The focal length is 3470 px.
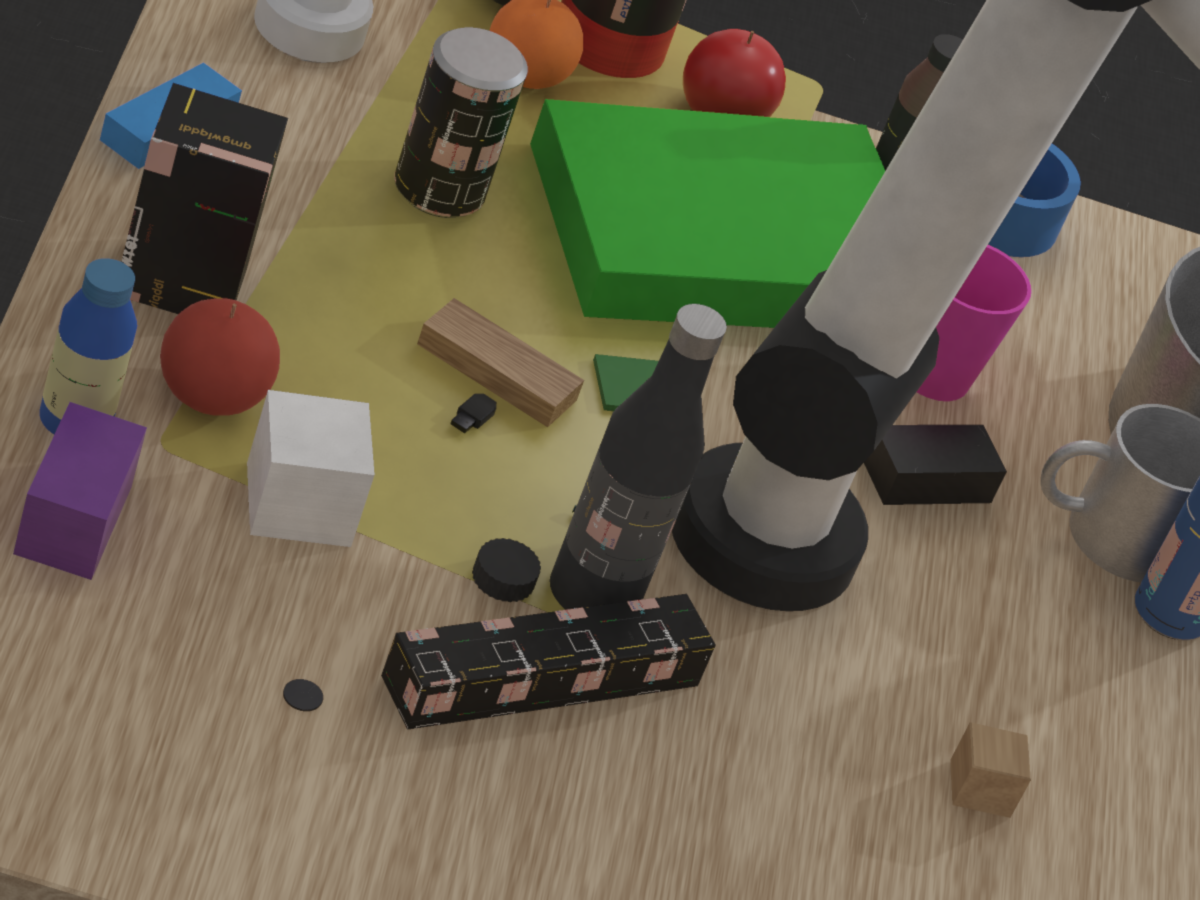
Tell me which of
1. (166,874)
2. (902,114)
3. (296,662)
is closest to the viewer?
(166,874)

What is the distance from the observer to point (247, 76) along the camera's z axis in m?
2.464

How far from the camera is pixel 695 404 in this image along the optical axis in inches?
81.23

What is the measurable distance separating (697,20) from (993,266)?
1.724 metres

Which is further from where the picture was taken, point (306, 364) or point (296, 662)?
point (306, 364)

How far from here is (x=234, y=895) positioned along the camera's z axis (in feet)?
6.330

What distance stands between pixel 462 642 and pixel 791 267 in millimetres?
471

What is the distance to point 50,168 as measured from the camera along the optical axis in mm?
3566

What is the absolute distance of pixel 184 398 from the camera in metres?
2.175

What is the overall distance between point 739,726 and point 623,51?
2.105 ft

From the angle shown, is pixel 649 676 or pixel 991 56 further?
pixel 649 676

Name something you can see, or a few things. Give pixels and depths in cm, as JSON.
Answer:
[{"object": "bottle", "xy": [640, 473], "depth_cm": 207.7}]

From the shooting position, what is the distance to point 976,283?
2416 millimetres

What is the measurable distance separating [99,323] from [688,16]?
2.075 meters

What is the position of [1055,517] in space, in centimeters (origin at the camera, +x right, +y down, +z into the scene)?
(31.0, 4.6, 236.0)

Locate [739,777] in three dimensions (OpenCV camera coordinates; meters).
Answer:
(0.084, 0.198, 2.102)

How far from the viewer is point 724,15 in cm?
410.3

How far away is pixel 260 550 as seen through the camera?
212.8 centimetres
